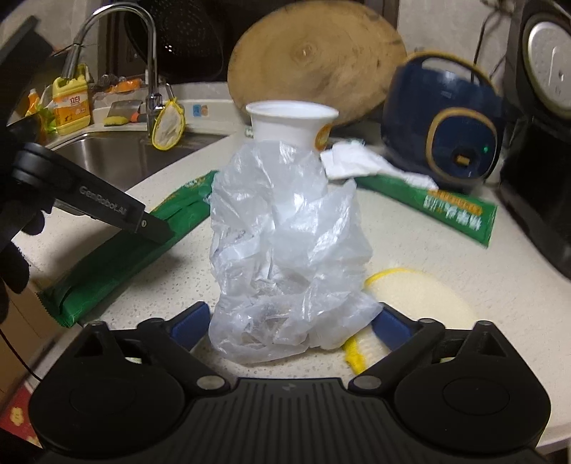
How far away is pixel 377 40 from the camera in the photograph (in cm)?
39.3

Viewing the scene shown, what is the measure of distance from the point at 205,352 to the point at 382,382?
0.105 metres

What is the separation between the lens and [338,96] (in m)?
0.458

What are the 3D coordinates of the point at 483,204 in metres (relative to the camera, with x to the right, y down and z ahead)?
(0.234, -0.044, 0.258)

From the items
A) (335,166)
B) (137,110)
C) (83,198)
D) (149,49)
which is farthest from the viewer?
(137,110)

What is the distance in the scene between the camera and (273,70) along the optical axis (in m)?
0.487

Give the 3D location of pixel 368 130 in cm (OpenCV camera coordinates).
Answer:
(17.4, -24.3, 53.5)

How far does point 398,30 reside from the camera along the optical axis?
402 mm

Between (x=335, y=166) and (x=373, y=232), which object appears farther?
(x=335, y=166)

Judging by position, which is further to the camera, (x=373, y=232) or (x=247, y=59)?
(x=247, y=59)

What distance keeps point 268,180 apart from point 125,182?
0.763 m

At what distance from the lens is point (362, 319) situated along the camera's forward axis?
11.2cm

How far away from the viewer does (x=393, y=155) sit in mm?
391

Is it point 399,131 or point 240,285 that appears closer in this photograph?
point 240,285

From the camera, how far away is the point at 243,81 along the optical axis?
1.704ft

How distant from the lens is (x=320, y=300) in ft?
0.359

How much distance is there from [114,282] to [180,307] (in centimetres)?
5.2

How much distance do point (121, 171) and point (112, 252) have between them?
0.673 meters

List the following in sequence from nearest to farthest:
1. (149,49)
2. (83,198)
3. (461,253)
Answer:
1. (83,198)
2. (461,253)
3. (149,49)

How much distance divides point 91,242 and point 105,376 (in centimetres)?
21.6

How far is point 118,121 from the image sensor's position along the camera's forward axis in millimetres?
653

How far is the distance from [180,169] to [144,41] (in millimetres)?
543

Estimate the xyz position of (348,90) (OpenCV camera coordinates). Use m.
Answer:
(0.113, -0.289, 0.447)
